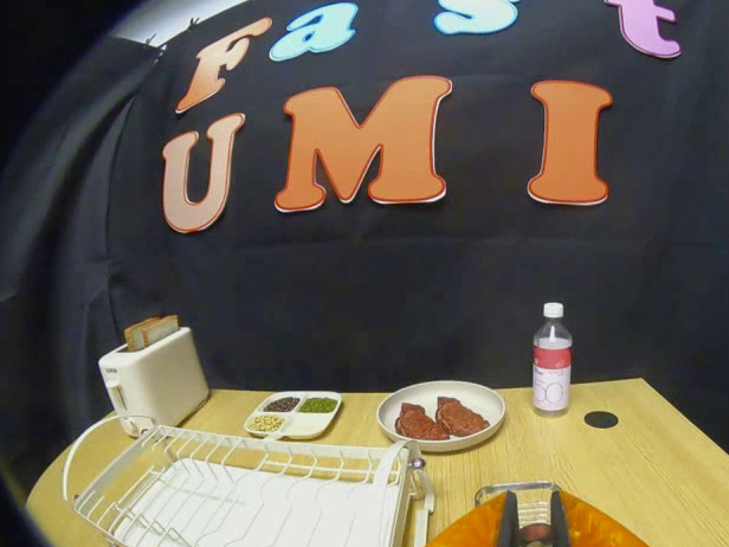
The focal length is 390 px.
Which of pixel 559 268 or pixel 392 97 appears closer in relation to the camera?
pixel 559 268

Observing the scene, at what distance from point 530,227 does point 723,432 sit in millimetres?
665

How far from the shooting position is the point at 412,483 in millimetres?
347

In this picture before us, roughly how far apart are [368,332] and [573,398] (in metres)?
0.398

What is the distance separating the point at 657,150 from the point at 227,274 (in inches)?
35.80

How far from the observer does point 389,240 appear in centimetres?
70.9

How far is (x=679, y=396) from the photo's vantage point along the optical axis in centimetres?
55.4

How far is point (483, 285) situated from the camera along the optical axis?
0.667 metres

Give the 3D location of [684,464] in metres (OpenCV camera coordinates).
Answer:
(0.347, 0.251, 0.275)

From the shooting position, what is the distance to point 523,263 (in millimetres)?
644

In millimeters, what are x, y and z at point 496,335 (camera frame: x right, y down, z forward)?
(238, 130, 667)

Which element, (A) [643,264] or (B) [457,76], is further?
(B) [457,76]

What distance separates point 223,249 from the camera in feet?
2.687

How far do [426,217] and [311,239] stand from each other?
22.5cm

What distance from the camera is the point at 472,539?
0.277ft

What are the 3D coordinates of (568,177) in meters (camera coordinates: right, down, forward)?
(0.343, -0.213, 0.609)

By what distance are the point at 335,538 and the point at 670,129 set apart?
35.98 inches

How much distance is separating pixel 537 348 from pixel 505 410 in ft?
0.369

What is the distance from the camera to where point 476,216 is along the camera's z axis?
662 millimetres

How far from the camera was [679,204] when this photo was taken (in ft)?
1.791
